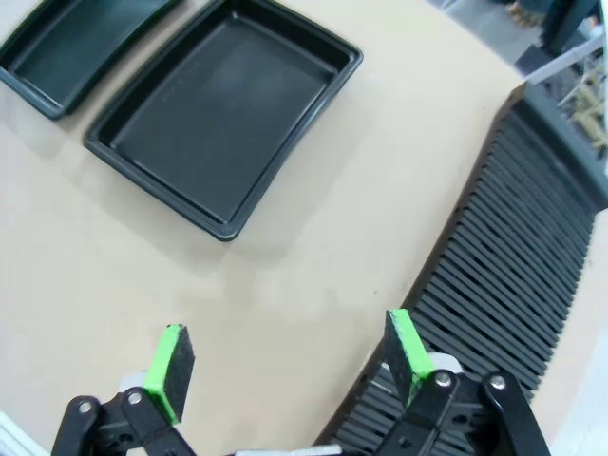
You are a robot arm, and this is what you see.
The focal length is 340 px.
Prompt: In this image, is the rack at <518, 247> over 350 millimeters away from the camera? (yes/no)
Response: no

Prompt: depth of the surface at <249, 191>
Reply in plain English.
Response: About 243 millimeters.

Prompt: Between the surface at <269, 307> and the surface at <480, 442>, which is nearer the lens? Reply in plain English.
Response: The closer one is the surface at <480, 442>.

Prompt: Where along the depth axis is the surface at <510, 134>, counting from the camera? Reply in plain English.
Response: Close to 282 millimeters.

